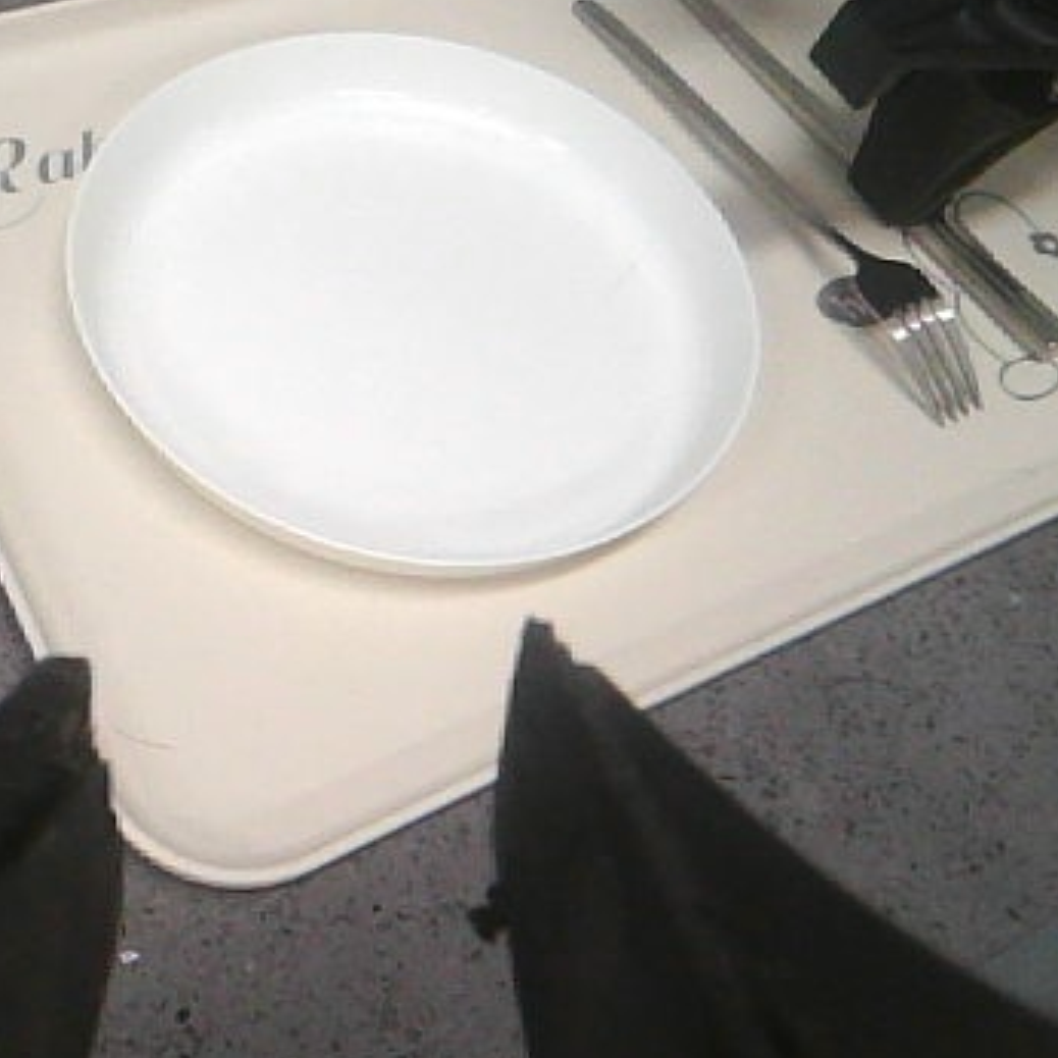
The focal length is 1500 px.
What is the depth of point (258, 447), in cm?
36.9
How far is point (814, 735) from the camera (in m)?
0.348
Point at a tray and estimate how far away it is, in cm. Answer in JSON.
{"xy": [301, 701], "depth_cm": 33.5}
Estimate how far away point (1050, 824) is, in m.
0.342
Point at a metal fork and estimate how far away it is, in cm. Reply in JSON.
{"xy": [918, 322], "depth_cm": 42.4}
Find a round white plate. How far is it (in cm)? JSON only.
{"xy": [402, 292], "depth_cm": 40.7}
